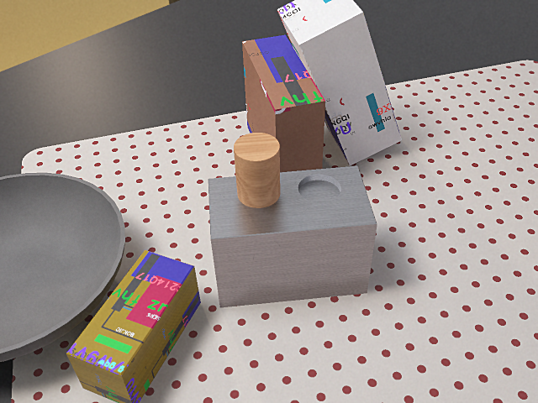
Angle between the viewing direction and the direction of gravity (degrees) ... 46
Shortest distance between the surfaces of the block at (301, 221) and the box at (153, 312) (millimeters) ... 13
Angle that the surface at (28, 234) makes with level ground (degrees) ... 28
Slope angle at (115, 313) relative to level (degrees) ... 0
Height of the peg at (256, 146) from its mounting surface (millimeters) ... 38
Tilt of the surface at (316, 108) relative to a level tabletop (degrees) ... 90
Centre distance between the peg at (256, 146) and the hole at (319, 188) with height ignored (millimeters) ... 39
